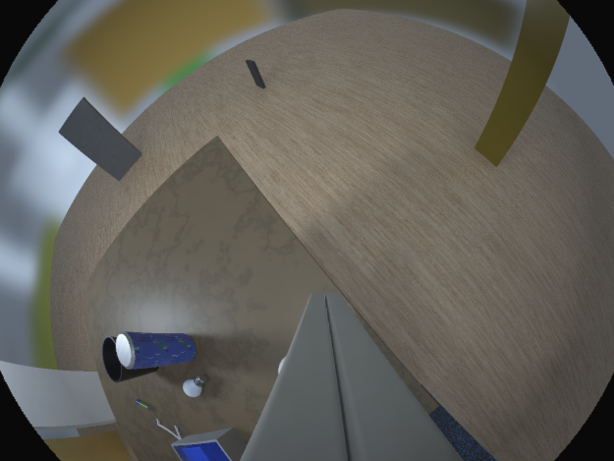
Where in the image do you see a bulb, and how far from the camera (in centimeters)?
(194,385), 23.7 centimeters

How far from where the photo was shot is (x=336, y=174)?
110.8 centimetres

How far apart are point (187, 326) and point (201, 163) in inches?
14.41

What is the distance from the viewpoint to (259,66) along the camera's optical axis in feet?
6.478

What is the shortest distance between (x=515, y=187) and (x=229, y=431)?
163.9 centimetres

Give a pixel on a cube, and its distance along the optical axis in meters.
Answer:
(210, 445), 0.182 meters

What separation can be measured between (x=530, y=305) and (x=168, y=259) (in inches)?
58.49

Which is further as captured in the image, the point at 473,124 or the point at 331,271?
the point at 473,124

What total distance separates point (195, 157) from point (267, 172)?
2.535 feet

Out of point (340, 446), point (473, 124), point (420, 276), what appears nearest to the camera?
point (340, 446)

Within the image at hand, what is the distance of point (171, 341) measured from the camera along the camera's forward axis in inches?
9.53

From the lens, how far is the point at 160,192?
457mm

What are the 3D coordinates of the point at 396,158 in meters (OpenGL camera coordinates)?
(0.504, 0.404, -1.066)

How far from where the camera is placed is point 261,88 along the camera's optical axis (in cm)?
168.5

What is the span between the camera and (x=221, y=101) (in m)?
1.782

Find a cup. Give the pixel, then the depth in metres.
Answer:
(116, 364), 0.225 metres

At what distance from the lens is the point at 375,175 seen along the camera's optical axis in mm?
1054

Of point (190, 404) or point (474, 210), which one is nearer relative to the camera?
point (190, 404)

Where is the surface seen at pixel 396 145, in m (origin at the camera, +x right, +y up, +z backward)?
(0.529, 0.499, -1.099)

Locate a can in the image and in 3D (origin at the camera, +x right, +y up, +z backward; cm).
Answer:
(153, 349), at (-20.9, -16.2, -20.1)

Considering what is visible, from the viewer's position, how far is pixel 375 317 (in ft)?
2.636
